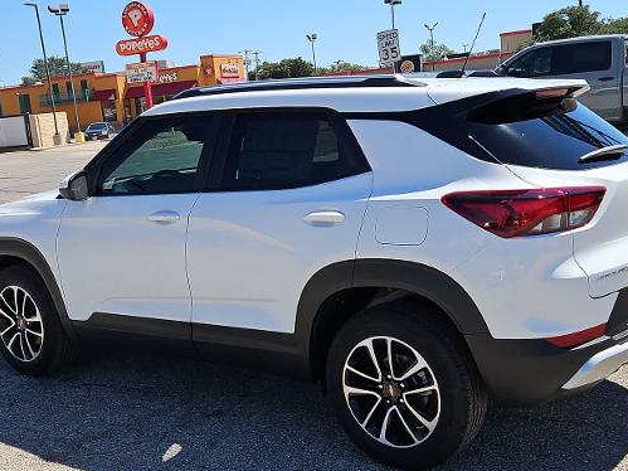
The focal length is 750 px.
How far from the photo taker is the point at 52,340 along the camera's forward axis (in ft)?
15.6

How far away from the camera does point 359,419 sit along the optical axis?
3.50 meters

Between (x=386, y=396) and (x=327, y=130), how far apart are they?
1.28 metres

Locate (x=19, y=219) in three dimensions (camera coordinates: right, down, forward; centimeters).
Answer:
(-185, -10, 474)

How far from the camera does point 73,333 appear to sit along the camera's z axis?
182 inches

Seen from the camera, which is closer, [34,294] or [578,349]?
[578,349]

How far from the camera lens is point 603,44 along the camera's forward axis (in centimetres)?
1370

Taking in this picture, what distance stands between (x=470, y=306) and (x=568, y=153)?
85 centimetres

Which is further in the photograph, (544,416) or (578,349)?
(544,416)

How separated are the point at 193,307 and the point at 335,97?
1325 millimetres

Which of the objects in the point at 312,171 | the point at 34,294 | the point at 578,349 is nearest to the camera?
the point at 578,349

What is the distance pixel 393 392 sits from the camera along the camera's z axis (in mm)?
3375

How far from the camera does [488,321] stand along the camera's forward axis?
3.05 meters

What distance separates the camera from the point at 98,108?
77015 millimetres

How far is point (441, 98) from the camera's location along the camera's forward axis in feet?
10.9

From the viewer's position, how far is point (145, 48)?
4069 cm

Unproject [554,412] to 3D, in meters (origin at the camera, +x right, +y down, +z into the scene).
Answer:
(1.26, 0.93, 3.91)

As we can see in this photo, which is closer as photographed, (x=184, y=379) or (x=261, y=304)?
(x=261, y=304)

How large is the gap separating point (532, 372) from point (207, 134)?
2.09m

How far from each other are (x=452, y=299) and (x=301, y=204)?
862 millimetres

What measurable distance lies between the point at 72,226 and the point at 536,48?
1182cm

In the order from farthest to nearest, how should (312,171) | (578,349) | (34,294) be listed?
(34,294) → (312,171) → (578,349)

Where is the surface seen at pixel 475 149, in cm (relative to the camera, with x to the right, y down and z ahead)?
(69, -37, 318)
